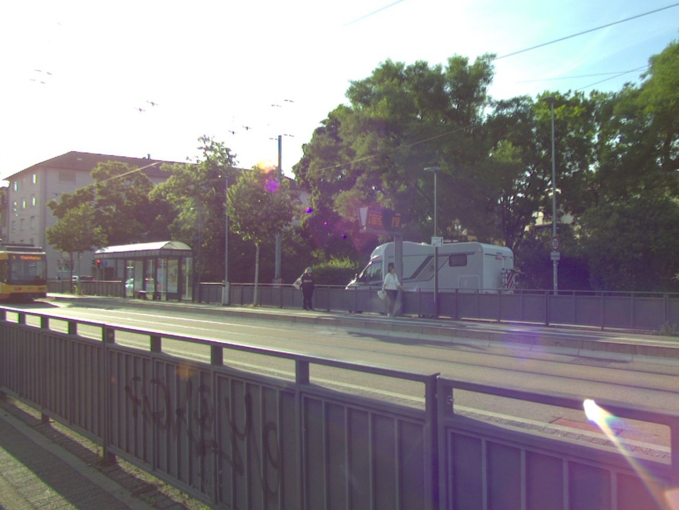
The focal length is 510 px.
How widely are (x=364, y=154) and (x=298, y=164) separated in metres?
19.8

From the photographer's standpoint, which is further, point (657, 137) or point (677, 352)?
point (657, 137)

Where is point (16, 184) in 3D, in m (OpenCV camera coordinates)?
(-46.42, -9.98, 78.27)

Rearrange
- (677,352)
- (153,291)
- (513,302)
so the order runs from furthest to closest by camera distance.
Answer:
(153,291), (513,302), (677,352)

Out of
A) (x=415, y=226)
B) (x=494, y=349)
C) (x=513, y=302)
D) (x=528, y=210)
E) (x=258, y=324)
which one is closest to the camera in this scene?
(x=494, y=349)

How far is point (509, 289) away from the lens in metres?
16.4

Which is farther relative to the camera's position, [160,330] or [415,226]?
[415,226]

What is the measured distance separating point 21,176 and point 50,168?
8.61 metres

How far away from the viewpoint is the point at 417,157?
2318 centimetres

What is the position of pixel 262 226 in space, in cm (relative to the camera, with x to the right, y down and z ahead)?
(-303, -109, 2085)

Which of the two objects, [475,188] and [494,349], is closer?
[494,349]

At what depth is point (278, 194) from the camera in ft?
68.6

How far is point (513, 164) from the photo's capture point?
30.2 m

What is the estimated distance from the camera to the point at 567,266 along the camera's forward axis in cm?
2278

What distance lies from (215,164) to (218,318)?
953 inches

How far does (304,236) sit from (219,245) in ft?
22.7

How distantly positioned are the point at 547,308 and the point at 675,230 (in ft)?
29.3

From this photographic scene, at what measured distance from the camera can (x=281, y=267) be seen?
40236 millimetres

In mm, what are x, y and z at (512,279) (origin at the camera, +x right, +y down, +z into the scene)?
(5757, 795, 16633)

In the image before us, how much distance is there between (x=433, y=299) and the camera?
1592 centimetres

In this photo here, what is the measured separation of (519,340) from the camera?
35.7 feet

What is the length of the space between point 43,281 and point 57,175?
149 feet

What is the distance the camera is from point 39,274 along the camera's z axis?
34.3m
